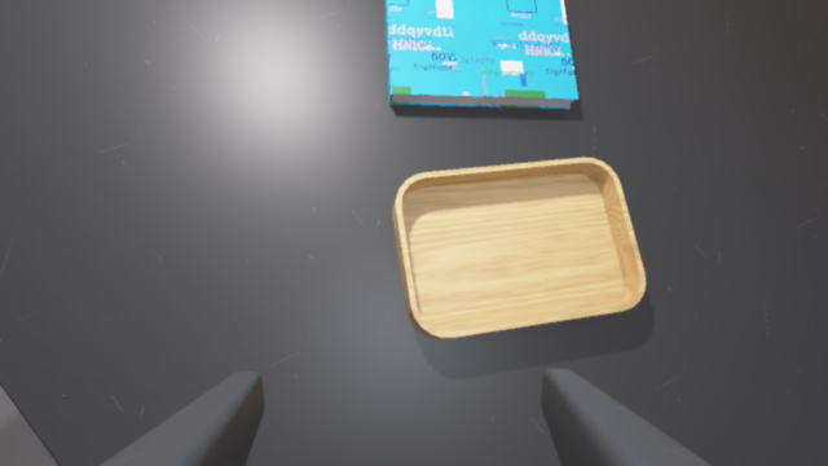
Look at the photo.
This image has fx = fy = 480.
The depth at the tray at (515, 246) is 15.3in.
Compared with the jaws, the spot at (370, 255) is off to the left.
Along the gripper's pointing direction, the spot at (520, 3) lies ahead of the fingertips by 14.6in.
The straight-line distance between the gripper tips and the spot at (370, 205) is 10.9in.
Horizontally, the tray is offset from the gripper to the right.
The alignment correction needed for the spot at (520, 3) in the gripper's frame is 4.2in right and 5.8in up.
